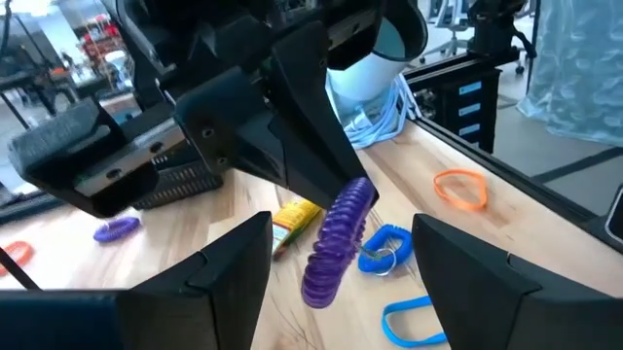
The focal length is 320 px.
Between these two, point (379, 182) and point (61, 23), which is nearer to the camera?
point (379, 182)

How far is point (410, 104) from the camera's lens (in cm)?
49.1

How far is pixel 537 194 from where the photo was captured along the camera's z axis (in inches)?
11.29

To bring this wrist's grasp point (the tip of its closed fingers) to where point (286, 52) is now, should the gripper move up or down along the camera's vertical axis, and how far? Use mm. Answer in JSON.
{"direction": "up", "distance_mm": 71}

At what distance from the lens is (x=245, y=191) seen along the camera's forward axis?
43.5 centimetres

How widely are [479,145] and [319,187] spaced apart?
25.30 inches

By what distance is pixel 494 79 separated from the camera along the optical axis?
0.596 m

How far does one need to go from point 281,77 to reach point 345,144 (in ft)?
0.126

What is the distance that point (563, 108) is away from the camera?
1.845m

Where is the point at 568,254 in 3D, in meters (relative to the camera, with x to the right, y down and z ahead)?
(0.188, 0.056, 0.230)

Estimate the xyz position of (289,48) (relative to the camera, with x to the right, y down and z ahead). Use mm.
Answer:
(-10, -54, 130)

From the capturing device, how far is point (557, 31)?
68.30 inches

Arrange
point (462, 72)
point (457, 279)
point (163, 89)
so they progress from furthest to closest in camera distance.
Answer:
point (462, 72)
point (163, 89)
point (457, 279)

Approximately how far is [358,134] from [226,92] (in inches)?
13.66

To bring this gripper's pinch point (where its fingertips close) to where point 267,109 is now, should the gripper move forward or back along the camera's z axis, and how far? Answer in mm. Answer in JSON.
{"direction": "forward", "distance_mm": 20}

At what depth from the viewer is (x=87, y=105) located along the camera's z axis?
11.3 centimetres

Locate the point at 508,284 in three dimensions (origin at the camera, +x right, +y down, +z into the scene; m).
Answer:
(0.038, 0.021, 0.061)

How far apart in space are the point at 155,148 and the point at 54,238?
0.450 metres

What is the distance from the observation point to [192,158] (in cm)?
44.9

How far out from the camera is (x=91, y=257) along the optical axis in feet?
1.277

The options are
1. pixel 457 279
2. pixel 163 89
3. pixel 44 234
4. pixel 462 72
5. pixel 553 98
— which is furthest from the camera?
pixel 553 98

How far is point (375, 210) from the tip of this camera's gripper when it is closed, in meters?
0.228

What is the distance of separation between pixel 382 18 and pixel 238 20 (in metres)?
0.088

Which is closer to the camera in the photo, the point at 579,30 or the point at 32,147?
the point at 32,147

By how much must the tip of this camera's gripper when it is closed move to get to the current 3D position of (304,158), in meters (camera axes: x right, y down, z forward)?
(-0.014, -0.027, 0.017)

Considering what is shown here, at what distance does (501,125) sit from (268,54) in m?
2.420

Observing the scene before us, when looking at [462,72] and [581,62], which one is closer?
[462,72]
